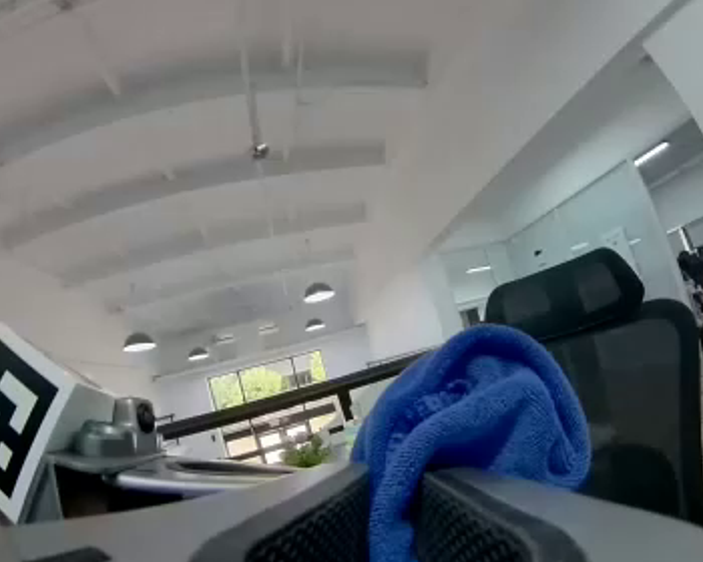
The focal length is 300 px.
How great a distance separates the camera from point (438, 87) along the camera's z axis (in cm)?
267.9

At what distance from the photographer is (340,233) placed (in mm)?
5468

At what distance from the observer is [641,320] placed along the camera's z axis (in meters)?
0.463

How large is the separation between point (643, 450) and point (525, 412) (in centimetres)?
65.6

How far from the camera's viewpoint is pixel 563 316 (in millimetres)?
586

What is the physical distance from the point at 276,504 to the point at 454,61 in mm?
3179

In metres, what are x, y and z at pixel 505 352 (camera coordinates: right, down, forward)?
(0.061, 0.028, 0.109)

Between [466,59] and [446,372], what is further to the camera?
[466,59]

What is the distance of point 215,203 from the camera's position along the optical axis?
161.94 inches

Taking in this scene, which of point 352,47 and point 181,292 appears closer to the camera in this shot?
point 352,47

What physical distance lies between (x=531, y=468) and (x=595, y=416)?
63.1cm

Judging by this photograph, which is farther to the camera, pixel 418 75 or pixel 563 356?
pixel 418 75

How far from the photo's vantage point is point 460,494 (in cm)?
6.9

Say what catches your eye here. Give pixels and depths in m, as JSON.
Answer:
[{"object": "bunched blue cloth", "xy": [466, 410], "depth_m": 0.094}]

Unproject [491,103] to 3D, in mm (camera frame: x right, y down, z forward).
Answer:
(1039, -1417, 2076)

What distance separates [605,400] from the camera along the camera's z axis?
0.475 meters

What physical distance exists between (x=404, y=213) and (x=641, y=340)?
3737mm

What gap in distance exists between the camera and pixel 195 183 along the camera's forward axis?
363.8 centimetres
